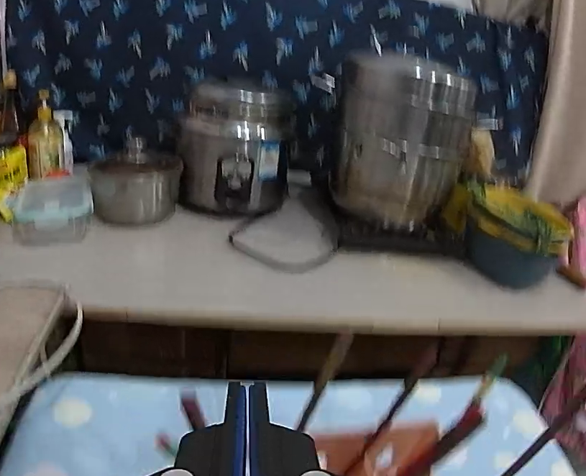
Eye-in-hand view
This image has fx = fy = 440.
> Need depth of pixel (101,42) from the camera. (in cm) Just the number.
95.4
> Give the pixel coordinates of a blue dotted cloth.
(102,459)
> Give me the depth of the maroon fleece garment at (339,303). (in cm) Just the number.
not visible
